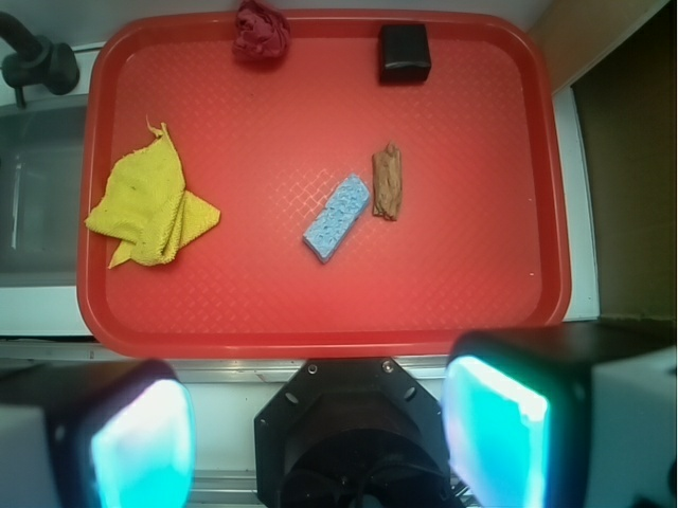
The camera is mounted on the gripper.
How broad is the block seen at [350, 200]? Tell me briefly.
Approximately 2.6 cm.
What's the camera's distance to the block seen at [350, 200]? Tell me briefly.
Depth: 27.9 cm.
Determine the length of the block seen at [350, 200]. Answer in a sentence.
My estimate is 6.7 cm.
